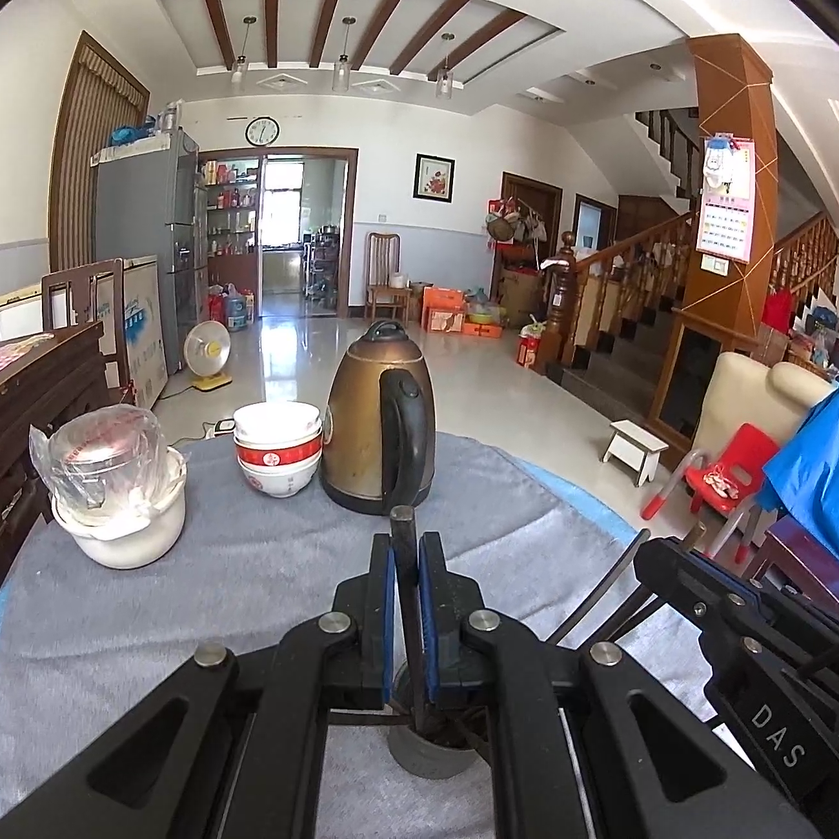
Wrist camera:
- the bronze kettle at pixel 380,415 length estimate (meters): 0.240
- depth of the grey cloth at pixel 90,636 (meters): 0.272
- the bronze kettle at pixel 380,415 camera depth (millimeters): 446
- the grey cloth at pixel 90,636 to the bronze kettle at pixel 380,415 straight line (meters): 0.408
